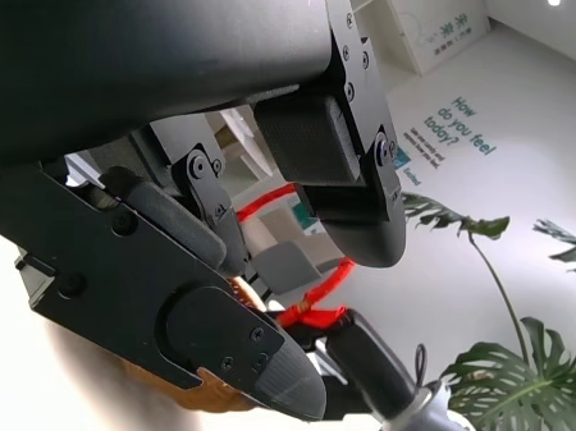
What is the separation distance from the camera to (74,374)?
35.4 centimetres

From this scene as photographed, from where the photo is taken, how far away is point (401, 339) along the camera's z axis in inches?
112.15

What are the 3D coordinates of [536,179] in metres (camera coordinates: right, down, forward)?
(1.502, -0.216, 2.946)

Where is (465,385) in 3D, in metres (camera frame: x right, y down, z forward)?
(0.555, 0.534, 1.556)

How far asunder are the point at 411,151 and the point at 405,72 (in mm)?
948

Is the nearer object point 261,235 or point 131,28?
point 131,28

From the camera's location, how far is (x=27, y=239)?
8.4 centimetres

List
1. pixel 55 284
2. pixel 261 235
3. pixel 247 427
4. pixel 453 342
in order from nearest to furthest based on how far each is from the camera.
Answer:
pixel 55 284 < pixel 247 427 < pixel 453 342 < pixel 261 235

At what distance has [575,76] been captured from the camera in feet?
10.568

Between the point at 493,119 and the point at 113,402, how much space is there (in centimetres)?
348.0

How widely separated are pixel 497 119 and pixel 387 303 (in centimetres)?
149.9

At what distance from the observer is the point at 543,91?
3.292 metres

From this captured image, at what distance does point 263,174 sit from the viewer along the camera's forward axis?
12.963 feet

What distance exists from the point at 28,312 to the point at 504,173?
3171 mm

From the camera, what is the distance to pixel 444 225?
2.092 meters

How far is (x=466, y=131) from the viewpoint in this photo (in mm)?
3466

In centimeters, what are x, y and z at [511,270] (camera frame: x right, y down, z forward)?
(123.6, 30.6, 272.4)

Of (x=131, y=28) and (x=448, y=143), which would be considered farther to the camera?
(x=448, y=143)

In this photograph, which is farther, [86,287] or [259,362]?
[259,362]

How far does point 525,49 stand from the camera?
3609 mm

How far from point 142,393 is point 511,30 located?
4.186 metres

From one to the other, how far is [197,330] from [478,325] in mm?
2818

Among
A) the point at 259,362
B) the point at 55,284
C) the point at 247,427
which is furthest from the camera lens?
the point at 247,427
